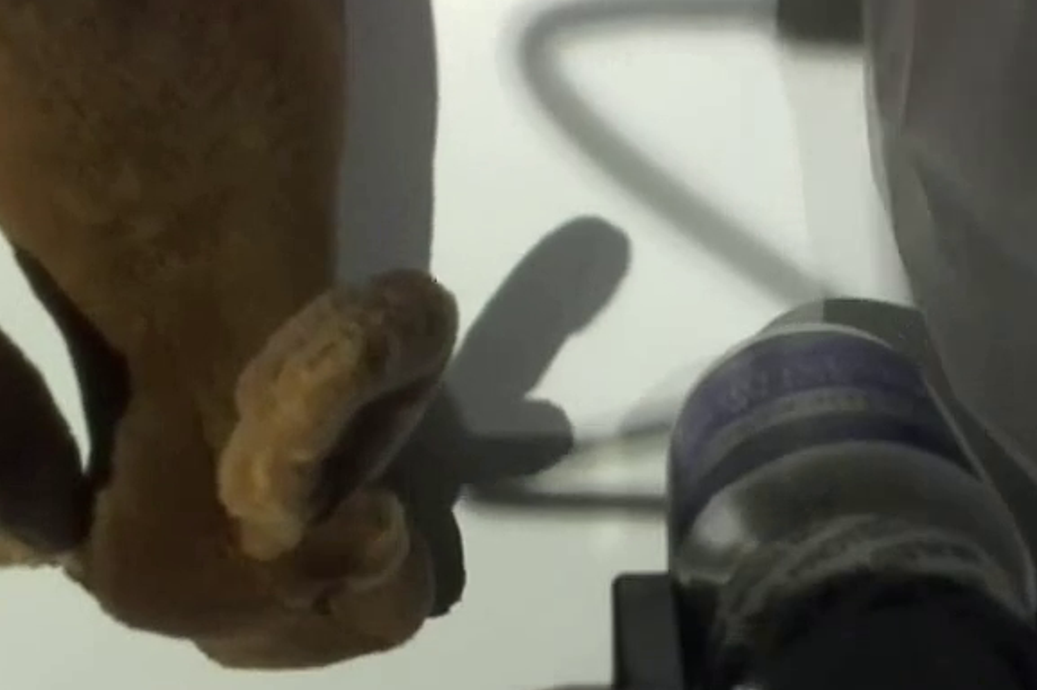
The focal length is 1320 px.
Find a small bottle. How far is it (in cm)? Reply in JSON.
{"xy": [847, 547], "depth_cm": 14.5}
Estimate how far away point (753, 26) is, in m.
0.218
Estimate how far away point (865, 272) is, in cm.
23.2
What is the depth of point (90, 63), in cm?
15.8
